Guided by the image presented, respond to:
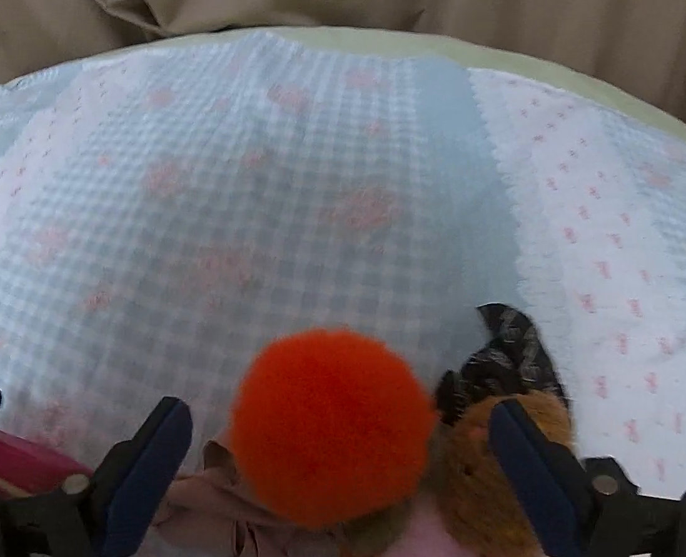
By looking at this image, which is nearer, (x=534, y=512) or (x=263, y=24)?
(x=534, y=512)

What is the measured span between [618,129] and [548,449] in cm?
47.9

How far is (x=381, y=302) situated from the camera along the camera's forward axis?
0.726ft

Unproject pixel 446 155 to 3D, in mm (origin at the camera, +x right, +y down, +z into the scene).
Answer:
(87, -104, 305)

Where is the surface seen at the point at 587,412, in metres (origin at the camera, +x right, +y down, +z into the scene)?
(0.143, 0.077, 0.182)

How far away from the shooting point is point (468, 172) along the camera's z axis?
292mm

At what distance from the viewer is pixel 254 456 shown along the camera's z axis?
0.377ft

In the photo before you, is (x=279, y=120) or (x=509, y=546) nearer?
(x=509, y=546)

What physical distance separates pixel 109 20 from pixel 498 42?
0.692 m

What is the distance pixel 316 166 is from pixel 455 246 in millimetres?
122

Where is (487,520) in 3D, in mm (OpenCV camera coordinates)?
(52, 85, 110)

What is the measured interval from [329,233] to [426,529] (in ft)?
0.604

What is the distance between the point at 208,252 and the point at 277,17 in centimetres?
48.1

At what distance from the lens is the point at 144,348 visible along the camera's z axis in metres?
0.197

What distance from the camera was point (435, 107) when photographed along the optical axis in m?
0.350

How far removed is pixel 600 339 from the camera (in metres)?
0.209

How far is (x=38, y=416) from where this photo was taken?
0.540 feet

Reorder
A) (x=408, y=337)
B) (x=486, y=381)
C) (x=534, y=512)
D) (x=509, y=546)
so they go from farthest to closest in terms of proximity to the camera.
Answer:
(x=408, y=337), (x=486, y=381), (x=509, y=546), (x=534, y=512)

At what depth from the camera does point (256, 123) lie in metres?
0.323

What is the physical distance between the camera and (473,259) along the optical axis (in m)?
0.242

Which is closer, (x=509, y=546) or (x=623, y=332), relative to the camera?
(x=509, y=546)

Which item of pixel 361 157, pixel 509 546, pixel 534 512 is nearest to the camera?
pixel 534 512

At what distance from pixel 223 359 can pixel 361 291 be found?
0.288 feet
